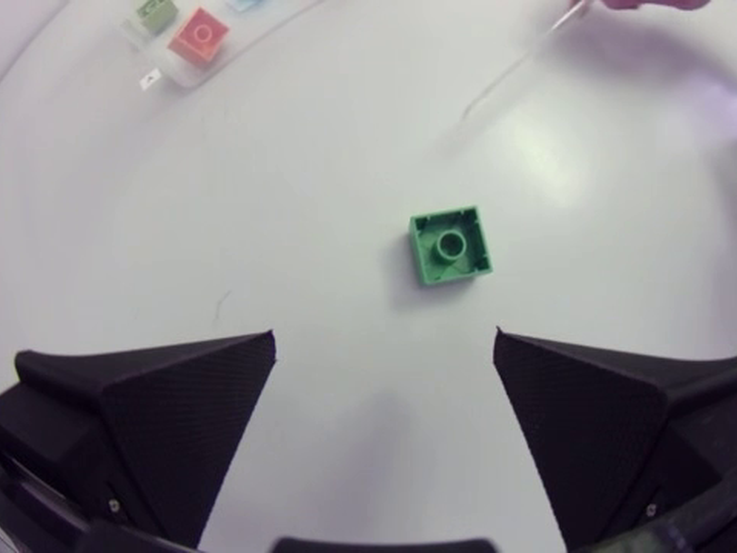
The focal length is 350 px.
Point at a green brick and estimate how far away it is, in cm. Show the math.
Location: (450, 252)
Edges: (443, 212), (456, 278)
Size in pixels = sqrt((456 - 443)^2 + (278 - 212)^2) = 67 px
Real size ≈ 3.2 cm
Depth = focal length * real size / size in pixels = 350 * 3.2 / 67 = 16.7 cm
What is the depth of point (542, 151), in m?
0.183
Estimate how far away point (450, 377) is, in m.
0.163
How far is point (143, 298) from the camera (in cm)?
17.1
